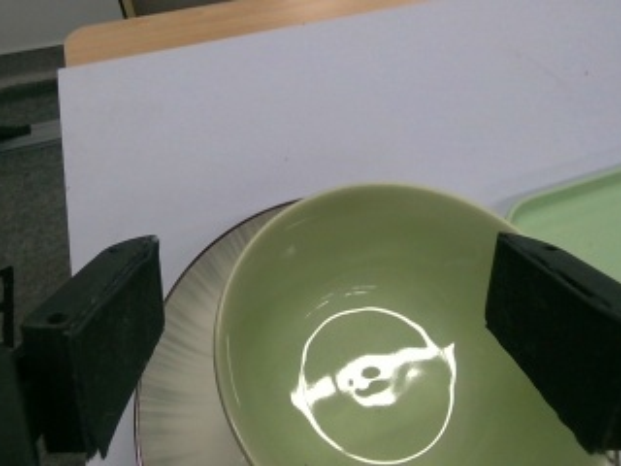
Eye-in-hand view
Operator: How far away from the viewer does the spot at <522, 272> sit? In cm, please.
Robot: Around 9.1 cm.
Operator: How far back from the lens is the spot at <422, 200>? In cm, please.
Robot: 16.9 cm.
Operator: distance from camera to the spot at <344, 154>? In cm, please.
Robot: 27.7 cm or so.
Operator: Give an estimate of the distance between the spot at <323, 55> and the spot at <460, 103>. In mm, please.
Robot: Around 112 mm.
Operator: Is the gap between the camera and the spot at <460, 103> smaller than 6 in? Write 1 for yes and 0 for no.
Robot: 0
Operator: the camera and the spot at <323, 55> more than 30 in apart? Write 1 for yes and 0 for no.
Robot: 0
